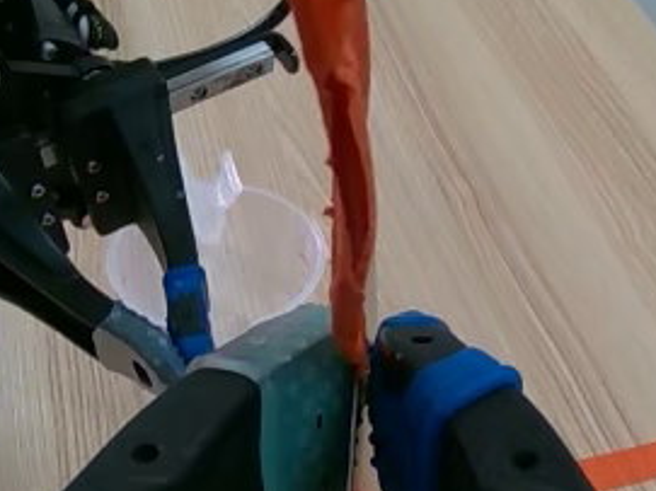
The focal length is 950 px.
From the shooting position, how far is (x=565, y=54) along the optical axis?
70.6 cm

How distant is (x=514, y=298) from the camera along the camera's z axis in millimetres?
532

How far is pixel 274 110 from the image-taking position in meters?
0.64

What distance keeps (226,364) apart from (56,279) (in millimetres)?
174

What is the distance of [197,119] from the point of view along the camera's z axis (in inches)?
24.94

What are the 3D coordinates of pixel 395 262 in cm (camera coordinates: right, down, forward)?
(4.0, 1.0, 55.0)

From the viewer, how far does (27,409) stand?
47.4 cm

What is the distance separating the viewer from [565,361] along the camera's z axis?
19.72 inches

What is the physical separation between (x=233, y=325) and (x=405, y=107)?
22.1 cm

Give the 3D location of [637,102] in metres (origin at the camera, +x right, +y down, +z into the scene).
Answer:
(0.222, -0.103, 0.669)

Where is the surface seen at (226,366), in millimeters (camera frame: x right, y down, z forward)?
(-11, 13, 104)

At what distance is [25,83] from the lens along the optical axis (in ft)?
0.93

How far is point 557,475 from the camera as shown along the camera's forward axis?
0.08 metres

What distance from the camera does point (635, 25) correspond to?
2.425ft
